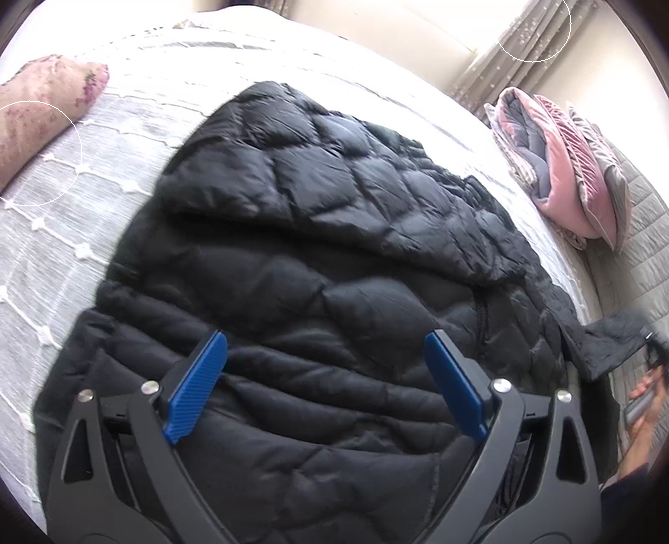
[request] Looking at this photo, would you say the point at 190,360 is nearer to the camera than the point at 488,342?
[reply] Yes
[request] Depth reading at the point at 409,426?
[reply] 12.8 cm
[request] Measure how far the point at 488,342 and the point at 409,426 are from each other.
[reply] 12.3 cm
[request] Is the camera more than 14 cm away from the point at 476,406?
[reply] No
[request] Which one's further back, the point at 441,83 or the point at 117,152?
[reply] The point at 441,83
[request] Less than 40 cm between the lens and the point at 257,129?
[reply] Yes
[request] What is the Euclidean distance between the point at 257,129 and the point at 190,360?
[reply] 16.3 cm
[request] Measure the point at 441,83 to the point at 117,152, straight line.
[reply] 245.9 cm
